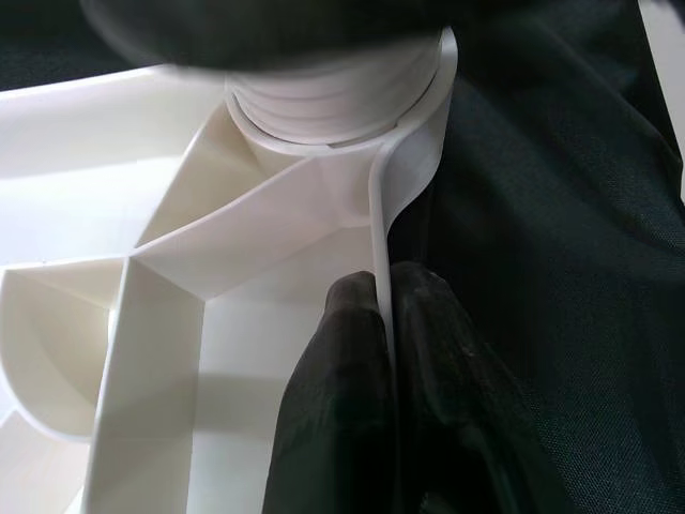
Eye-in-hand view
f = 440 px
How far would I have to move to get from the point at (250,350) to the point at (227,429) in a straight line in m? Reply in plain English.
0.022 m or so.
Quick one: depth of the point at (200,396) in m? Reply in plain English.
Close to 0.124 m.
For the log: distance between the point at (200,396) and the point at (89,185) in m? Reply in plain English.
About 0.098 m apart.
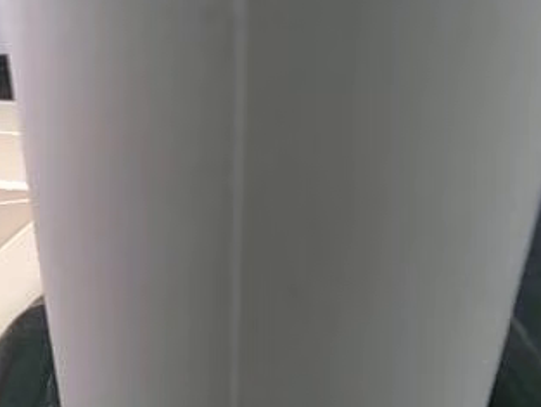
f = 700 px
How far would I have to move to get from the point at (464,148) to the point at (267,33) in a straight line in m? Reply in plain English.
0.018 m or so.
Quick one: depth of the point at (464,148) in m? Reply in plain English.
Close to 0.055 m.
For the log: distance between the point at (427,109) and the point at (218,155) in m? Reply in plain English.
About 0.015 m apart.
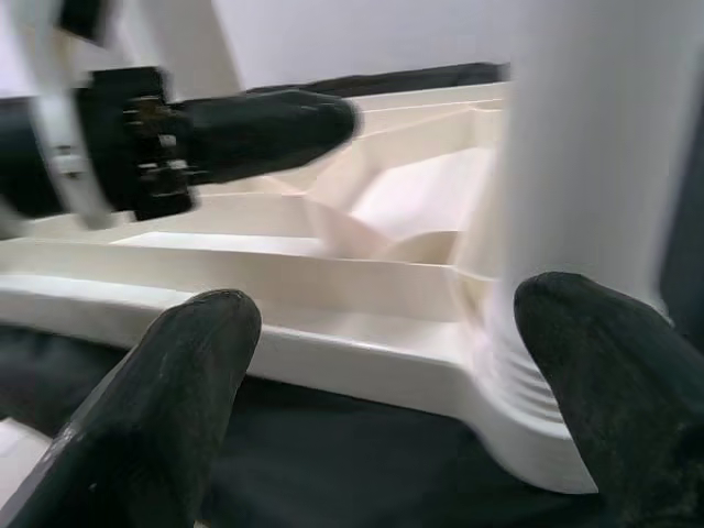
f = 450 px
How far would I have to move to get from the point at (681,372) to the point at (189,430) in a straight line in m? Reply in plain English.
0.070 m or so.
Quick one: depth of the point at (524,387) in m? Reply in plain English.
Close to 0.132 m.
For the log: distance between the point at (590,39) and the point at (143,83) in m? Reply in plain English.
About 0.139 m apart.
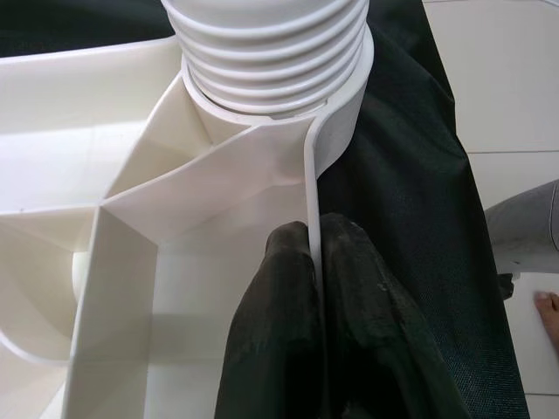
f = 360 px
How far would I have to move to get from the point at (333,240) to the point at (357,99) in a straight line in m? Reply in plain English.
0.058 m or so.
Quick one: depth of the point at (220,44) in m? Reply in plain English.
Close to 0.089 m.
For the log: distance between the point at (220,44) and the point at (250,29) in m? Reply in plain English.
About 0.010 m apart.
